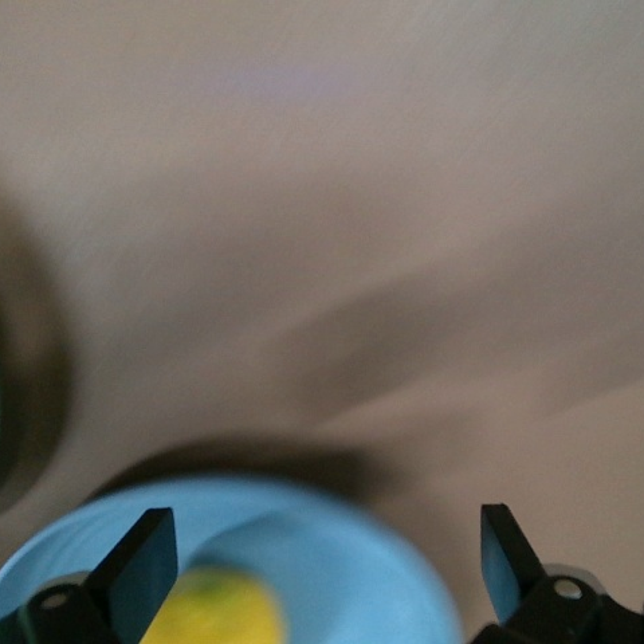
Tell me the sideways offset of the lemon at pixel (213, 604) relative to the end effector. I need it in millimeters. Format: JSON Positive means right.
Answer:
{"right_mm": -50}
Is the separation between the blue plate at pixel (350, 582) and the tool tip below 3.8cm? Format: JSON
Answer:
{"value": false}
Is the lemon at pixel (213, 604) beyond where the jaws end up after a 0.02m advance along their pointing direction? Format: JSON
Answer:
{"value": true}
